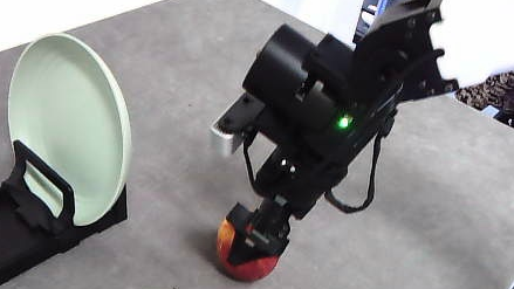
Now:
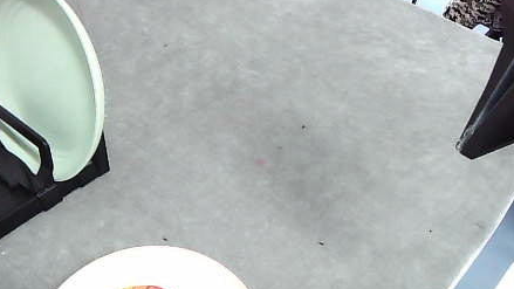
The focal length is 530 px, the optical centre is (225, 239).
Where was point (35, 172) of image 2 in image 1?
[56, 215]
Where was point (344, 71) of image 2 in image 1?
hidden
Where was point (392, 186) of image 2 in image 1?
[400, 256]
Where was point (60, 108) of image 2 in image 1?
[87, 157]
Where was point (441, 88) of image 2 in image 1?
[451, 165]
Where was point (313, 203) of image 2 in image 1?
[321, 265]
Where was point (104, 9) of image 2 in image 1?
[135, 68]
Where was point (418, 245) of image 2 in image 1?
out of view
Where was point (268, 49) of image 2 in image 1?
hidden
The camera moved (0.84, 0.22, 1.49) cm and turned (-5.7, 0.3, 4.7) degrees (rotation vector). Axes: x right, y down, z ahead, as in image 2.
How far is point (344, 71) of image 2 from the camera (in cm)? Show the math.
In image 1: hidden, so can't triangulate
Depth by eye ~ 75.1 cm
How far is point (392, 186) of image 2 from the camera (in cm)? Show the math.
In image 1: (400, 256)
Lens distortion: small
With the camera's turn undone = (400, 256) rotated by (5.7, -0.3, -4.7) degrees = (396, 189)
Shift in x = 396 - 392 = 4 px, too small to triangulate
Depth by eye ~ 62.1 cm
